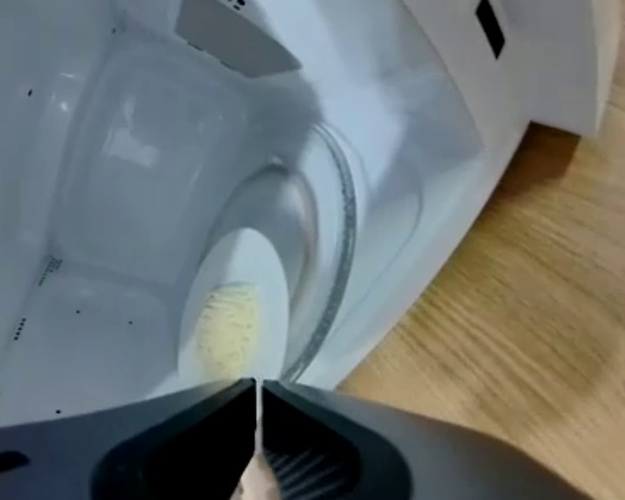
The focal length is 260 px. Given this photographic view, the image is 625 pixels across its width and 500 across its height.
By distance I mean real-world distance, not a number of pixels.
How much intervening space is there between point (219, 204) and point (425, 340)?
0.236 m

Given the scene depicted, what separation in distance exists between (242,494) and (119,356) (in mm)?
186

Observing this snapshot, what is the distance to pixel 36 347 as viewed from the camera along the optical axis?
0.140 m

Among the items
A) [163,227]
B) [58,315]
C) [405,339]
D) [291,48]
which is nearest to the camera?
[291,48]

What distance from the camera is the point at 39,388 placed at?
0.119 meters

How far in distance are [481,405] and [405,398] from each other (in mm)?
42

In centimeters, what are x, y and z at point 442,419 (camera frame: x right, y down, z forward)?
(7.3, 8.8, 11.9)

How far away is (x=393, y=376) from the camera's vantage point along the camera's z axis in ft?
0.477

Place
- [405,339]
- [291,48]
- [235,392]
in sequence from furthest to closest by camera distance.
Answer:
[405,339]
[291,48]
[235,392]

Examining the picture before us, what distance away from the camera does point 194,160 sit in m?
0.278

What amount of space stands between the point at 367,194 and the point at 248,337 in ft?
0.379

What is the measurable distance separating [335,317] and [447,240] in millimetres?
67

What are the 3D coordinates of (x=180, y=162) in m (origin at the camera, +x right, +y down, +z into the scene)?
(-0.155, -0.108, 0.272)

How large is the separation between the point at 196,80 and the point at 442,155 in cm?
25.7

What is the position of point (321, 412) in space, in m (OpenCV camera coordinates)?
(0.005, 0.053, 0.076)

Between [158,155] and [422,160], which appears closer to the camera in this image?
[422,160]

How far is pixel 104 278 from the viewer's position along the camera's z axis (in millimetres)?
264

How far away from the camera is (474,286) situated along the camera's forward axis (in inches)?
5.23

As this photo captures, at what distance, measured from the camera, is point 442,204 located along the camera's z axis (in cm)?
11.3

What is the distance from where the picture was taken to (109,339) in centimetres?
21.8

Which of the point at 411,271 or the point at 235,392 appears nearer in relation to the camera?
the point at 235,392

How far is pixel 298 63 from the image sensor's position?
0.410 ft

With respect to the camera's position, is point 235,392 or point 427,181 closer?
point 235,392
